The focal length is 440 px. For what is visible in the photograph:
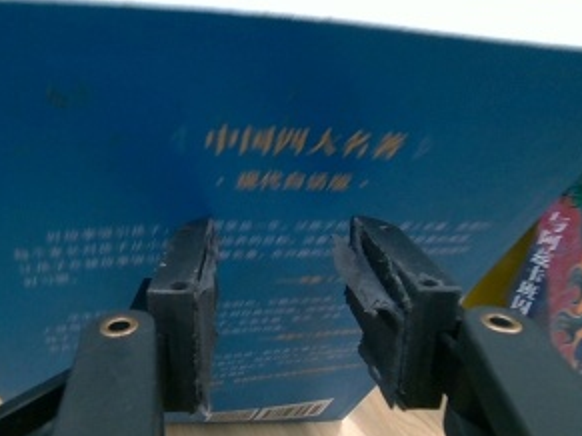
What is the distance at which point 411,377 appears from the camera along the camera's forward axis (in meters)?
0.080

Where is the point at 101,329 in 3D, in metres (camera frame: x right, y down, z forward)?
(-0.030, 0.017, 0.065)

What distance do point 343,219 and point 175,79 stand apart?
2.39 inches

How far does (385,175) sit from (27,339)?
13.0 centimetres

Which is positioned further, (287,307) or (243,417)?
(243,417)

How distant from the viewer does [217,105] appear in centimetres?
9.4

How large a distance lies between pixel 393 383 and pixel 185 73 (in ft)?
0.239

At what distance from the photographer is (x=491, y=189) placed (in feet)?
0.448

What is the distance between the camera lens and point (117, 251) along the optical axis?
0.391 ft

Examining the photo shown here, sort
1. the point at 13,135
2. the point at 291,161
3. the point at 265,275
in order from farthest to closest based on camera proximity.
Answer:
1. the point at 265,275
2. the point at 291,161
3. the point at 13,135

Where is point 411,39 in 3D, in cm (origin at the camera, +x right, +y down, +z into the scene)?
(2.5, -3.8, 9.4)

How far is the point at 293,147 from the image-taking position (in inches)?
4.24

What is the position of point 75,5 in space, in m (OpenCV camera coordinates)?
(-0.038, -0.038, 0.072)

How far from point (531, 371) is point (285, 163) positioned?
69 millimetres

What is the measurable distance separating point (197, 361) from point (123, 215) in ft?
0.172

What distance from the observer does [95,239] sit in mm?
114

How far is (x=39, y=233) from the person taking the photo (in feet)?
0.352

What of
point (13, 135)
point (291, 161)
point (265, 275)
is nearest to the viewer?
point (13, 135)

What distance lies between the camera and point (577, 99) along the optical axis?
0.118 metres

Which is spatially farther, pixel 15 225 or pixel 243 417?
pixel 243 417

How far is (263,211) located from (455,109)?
0.055 metres

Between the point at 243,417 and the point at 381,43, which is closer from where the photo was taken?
the point at 381,43

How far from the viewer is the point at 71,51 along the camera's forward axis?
0.078 metres
